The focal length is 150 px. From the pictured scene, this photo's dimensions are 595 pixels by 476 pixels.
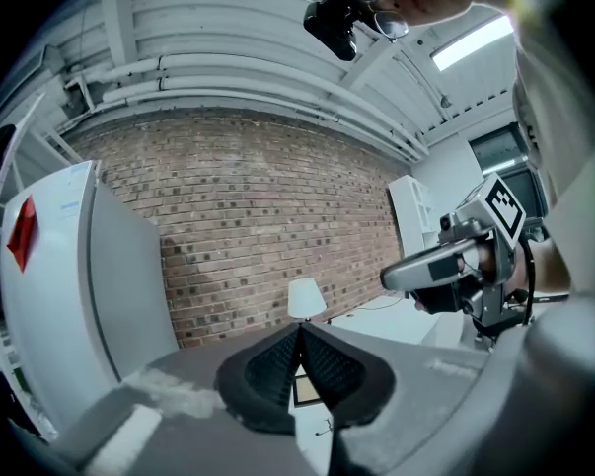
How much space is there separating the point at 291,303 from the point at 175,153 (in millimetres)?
1183

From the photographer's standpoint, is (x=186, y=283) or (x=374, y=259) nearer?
(x=186, y=283)

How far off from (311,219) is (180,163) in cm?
96.2

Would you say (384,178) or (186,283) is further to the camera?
(384,178)

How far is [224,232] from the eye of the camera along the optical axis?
2.649 feet

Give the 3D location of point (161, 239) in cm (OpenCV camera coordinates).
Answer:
(-74.7, -0.1, 64.8)

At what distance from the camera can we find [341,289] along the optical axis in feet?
3.535

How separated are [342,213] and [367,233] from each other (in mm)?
324

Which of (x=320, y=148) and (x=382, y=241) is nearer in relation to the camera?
(x=320, y=148)

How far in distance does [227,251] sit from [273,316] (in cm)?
48.1

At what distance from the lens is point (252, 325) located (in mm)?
772

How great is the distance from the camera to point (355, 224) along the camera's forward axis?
1.252 meters

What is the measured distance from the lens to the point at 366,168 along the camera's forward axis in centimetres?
149.7

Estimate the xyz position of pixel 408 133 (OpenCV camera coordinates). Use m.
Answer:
(1.368, -1.312, 1.405)

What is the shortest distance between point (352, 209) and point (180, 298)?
1.408 m

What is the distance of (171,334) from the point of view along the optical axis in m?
0.498

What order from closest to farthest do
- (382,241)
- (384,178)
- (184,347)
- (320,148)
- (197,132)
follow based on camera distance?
(184,347) < (197,132) < (320,148) < (382,241) < (384,178)

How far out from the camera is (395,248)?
1470 mm

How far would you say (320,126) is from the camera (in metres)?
1.319

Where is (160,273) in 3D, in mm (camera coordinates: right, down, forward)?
(-664, 162, 555)

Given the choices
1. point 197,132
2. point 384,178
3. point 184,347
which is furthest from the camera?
point 384,178

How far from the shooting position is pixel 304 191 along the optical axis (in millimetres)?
1086

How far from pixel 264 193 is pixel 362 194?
0.959 metres
